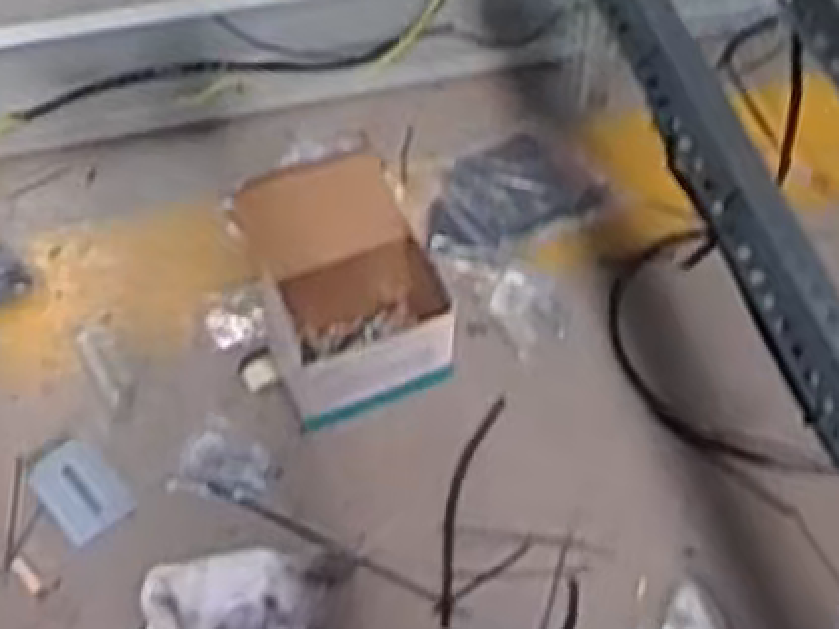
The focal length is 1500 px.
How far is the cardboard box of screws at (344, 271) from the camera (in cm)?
115.2
